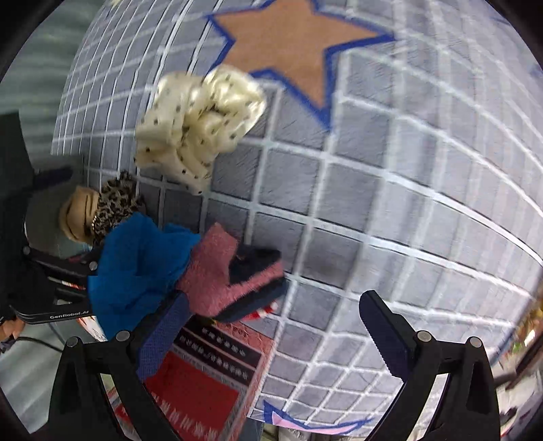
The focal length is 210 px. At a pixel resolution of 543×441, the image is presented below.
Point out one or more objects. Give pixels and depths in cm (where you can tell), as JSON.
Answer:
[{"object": "brown star", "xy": [291, 44]}, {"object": "rug", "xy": [373, 203], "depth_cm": 12.4}, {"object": "red patterned box", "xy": [203, 383], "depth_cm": 10.5}]

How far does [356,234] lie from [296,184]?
52 millimetres

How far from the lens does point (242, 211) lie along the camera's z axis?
145 millimetres

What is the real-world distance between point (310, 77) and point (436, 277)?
173mm

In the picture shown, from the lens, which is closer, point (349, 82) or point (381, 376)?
point (349, 82)

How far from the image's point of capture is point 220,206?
14.8cm

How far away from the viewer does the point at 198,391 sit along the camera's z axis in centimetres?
9.8

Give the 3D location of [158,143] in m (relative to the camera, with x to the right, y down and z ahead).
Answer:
(-0.059, -0.046, 0.090)

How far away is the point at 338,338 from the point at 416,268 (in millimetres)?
87

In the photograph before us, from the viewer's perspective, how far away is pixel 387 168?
0.116 metres

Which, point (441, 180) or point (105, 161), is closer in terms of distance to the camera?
point (441, 180)

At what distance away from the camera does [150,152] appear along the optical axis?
0.094m

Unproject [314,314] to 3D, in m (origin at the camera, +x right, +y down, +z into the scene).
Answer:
(0.032, 0.066, 0.154)

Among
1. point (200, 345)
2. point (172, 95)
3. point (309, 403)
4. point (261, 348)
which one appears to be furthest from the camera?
point (309, 403)

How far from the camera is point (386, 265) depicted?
0.132m

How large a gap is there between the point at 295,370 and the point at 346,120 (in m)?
0.222

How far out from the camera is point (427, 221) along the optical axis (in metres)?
0.117

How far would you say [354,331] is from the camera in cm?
15.1
